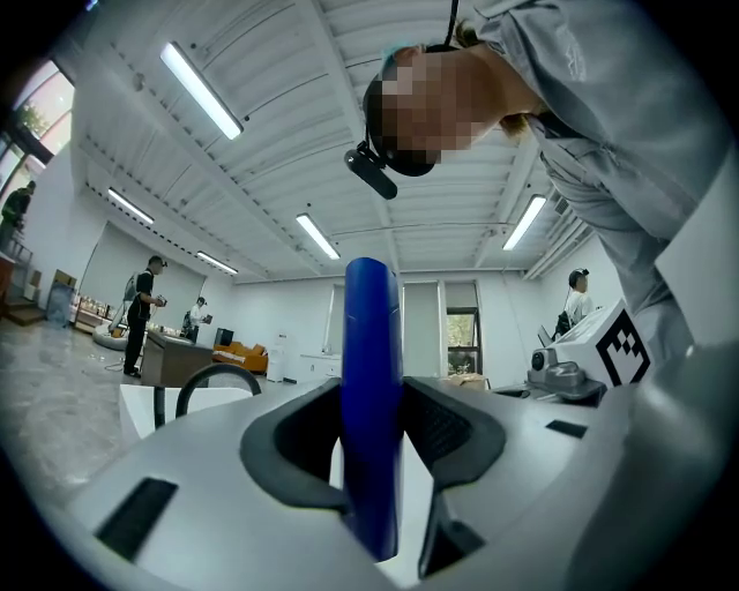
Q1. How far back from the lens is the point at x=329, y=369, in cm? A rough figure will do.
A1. approximately 305 cm

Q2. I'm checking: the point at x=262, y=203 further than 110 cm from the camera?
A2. yep

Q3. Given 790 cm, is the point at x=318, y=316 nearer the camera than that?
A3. yep

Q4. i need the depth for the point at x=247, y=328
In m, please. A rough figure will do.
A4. approximately 4.40 m

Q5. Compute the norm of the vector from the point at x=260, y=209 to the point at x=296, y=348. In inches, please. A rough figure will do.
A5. approximately 120 in

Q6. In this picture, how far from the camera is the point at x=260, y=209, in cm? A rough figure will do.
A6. approximately 232 cm

